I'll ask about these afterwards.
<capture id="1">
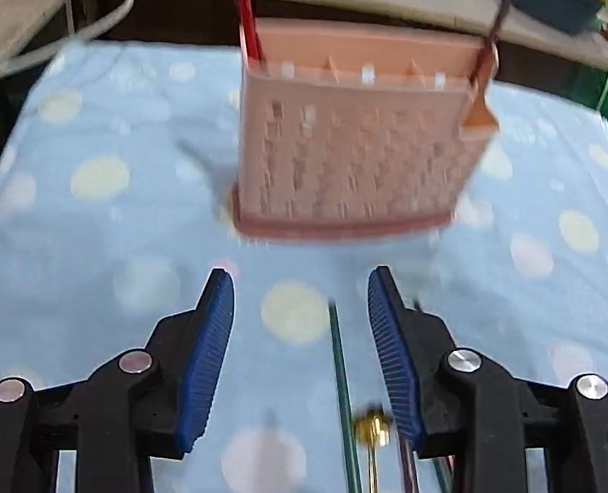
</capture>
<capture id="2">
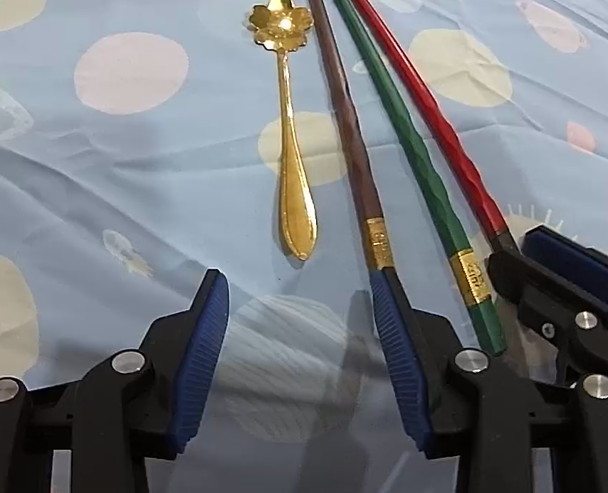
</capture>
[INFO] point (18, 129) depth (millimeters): 141
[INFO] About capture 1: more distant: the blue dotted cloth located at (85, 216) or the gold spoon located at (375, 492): blue dotted cloth
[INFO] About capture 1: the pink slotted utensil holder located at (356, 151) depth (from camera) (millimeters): 267
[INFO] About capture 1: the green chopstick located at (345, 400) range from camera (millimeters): 265
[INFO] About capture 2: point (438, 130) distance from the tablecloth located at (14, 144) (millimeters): 169
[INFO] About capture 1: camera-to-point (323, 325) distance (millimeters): 295
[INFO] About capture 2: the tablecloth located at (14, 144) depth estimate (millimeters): 138
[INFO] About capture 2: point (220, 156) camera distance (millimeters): 151
